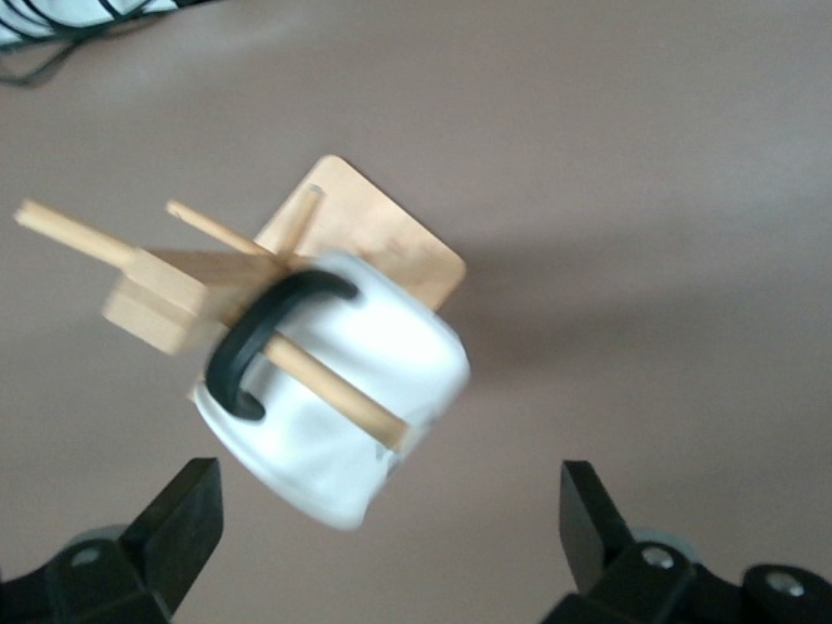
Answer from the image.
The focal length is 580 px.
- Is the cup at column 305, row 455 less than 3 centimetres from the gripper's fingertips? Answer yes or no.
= no
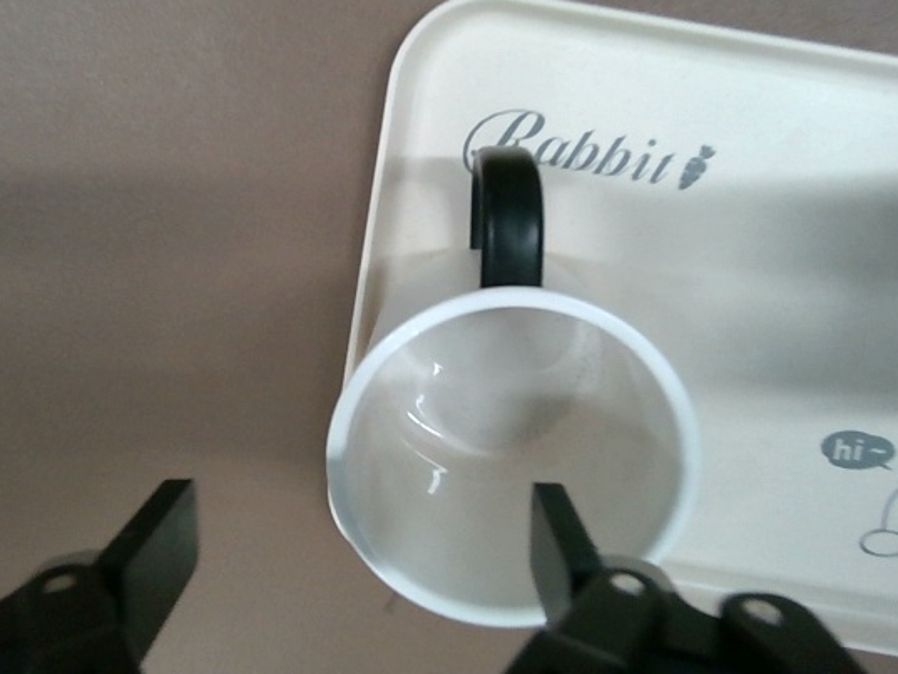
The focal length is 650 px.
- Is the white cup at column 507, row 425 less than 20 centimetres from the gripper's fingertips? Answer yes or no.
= yes
